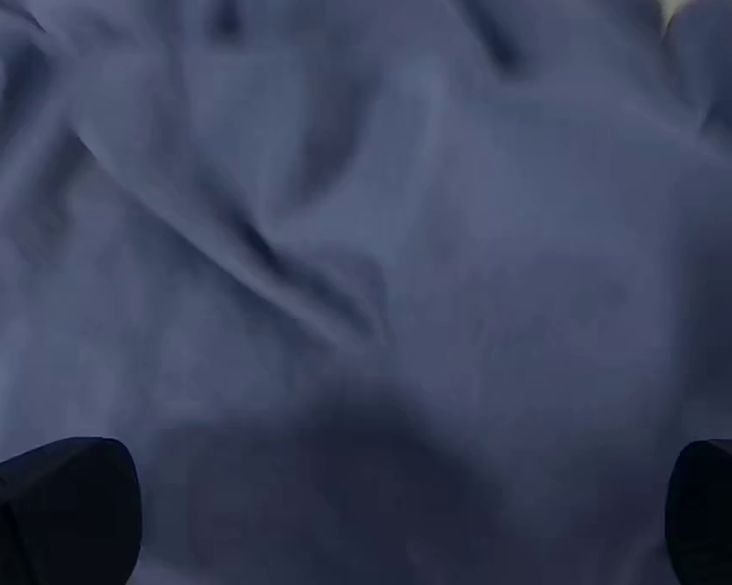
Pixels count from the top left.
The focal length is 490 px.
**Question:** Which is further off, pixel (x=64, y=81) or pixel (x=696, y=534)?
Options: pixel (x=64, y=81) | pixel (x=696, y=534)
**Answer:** pixel (x=64, y=81)

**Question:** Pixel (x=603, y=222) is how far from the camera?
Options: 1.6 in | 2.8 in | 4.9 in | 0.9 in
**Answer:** 4.9 in

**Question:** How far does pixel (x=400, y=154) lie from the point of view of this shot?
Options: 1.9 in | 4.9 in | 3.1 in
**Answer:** 4.9 in

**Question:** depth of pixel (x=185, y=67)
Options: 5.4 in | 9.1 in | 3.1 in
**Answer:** 5.4 in

